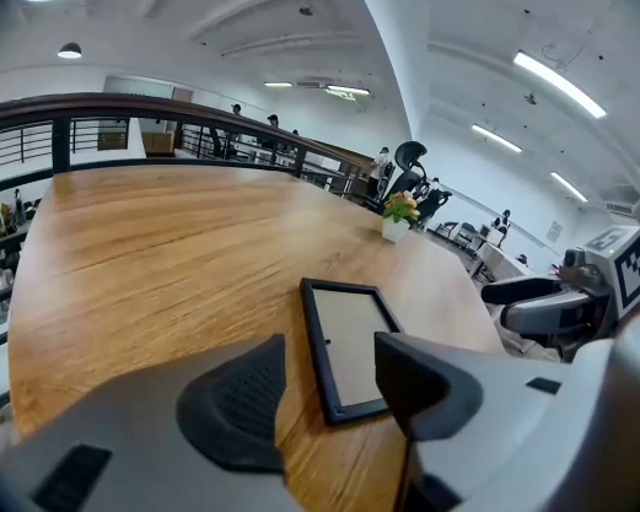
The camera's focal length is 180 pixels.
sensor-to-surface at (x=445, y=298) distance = 320mm.
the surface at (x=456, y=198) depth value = 4133mm.
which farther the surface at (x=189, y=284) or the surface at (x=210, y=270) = The surface at (x=210, y=270).
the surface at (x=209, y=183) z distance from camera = 439mm.
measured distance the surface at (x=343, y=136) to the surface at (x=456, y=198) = 3592mm.
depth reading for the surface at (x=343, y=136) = 4674mm.
